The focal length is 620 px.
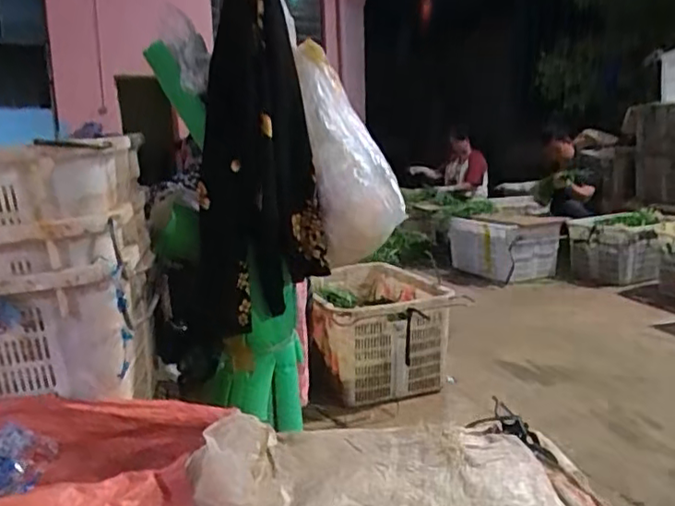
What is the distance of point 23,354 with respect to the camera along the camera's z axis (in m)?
0.949

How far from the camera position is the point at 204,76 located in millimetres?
1065

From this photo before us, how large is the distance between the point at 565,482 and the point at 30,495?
0.791 meters

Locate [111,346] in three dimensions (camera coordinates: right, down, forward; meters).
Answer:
(-0.350, 0.145, 0.960)

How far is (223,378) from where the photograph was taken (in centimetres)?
134.5

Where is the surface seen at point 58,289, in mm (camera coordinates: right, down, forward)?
(-408, 53, 907)

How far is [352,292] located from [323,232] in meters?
1.741

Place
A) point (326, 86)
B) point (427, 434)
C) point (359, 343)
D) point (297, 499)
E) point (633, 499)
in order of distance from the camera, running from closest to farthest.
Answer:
point (297, 499)
point (427, 434)
point (326, 86)
point (633, 499)
point (359, 343)

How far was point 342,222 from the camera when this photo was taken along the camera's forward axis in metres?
1.225

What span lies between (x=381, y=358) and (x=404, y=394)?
187 millimetres

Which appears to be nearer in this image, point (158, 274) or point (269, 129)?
point (269, 129)

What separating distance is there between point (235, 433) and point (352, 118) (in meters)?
0.624

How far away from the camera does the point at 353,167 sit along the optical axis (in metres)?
1.195

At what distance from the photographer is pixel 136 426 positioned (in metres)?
1.000

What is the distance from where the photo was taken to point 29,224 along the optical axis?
88.2 centimetres

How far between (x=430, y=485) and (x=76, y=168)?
66.3cm

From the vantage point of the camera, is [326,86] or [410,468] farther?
[326,86]

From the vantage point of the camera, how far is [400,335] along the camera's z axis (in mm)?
2324

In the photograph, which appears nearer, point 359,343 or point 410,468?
point 410,468

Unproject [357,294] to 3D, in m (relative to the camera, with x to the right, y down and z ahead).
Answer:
(0.094, 0.195, 2.942)

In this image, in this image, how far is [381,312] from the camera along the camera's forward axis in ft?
7.454

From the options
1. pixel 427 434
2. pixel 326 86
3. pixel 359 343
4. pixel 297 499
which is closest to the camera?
pixel 297 499

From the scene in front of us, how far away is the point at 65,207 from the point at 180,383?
725 millimetres
